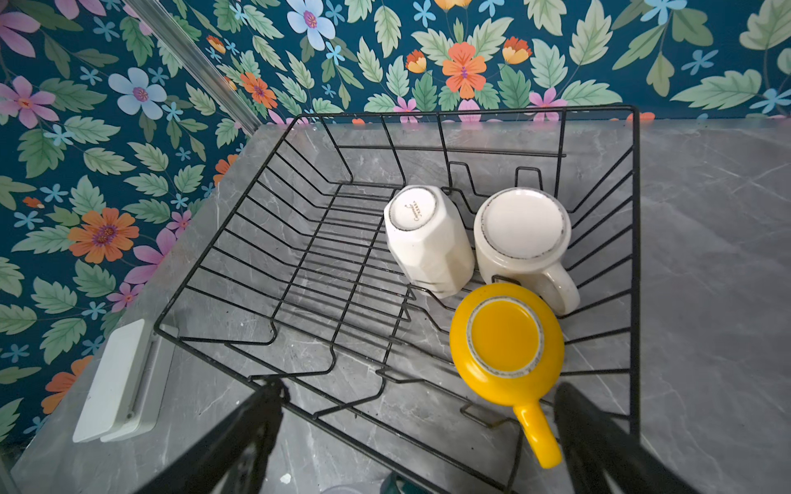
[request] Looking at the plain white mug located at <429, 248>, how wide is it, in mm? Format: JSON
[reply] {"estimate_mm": 72}
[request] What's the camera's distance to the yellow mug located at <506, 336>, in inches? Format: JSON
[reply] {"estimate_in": 7.5}
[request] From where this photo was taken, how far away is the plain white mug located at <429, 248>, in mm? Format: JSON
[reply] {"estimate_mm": 243}
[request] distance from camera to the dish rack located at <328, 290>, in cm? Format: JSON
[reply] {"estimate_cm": 40.7}
